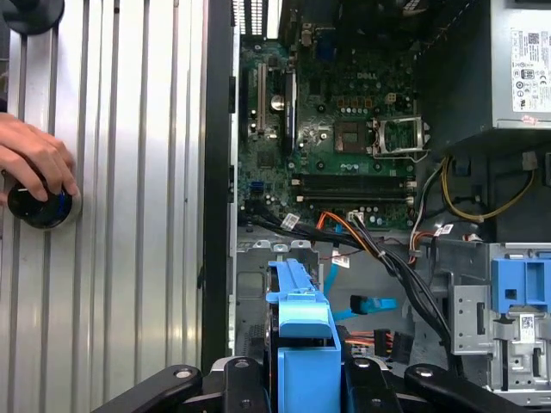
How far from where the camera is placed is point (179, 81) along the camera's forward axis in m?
0.46

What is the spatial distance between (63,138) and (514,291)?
53.8 cm

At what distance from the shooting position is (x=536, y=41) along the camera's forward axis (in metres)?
0.31

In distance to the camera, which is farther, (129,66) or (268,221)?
(129,66)

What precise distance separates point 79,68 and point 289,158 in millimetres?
307

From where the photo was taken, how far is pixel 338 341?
11.5cm

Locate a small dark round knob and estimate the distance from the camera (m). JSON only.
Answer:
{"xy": [39, 207], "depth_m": 0.390}

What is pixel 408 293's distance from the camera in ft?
1.16

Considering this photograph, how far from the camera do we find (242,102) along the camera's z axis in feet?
1.44

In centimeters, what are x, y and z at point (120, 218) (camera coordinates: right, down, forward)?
(-20.0, 1.1, 44.7)

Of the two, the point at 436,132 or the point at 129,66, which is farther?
the point at 129,66

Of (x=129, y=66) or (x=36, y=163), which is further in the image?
(x=129, y=66)

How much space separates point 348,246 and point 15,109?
46.6 centimetres

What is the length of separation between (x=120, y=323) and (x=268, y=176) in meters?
0.27

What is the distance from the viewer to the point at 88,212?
446 mm

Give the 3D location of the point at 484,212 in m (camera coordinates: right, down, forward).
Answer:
(0.284, 0.002, 0.457)

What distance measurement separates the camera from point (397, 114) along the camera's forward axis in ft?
1.47

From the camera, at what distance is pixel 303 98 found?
17.52 inches
